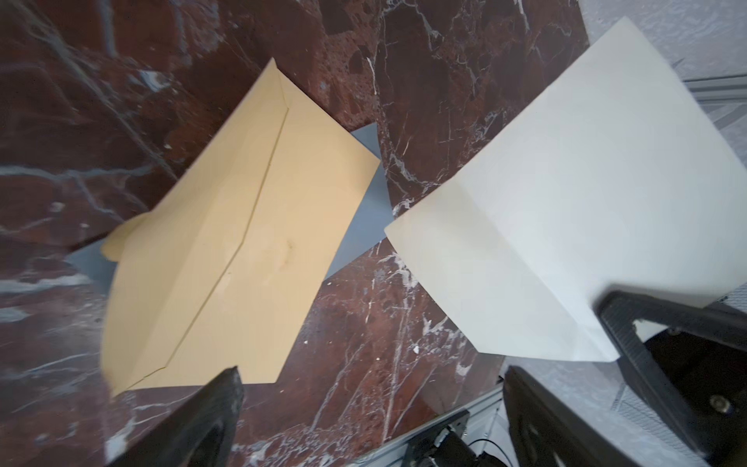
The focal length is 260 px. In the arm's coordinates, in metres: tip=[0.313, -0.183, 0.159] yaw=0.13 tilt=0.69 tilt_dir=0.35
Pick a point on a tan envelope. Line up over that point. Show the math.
Tan envelope: at (224, 258)
Where the gripper would land: (253, 252)
Error right in the picture ≈ -0.020 m
Error up in the picture ≈ 0.001 m
Picture right, in the arm's axes = (cos(yaw), sin(yaw)) = (cos(0.13), sin(0.13)) = (0.992, 0.130)
Picture up, in the arm's axes = (-sin(yaw), cos(yaw)) = (-0.130, 0.992)
Move = error right × picture right + error up × picture up = -0.020 × (0.992, 0.130) + 0.001 × (-0.130, 0.992) = (-0.020, -0.002) m
New position = tip + move = (0.313, -0.183) + (-0.020, -0.002) = (0.293, -0.185) m
Length of the move = √((-0.020)² + (-0.002)²) = 0.02010 m
Lined up before moving (within 0.02 m)? 0.02010 ≥ 0.02, so no
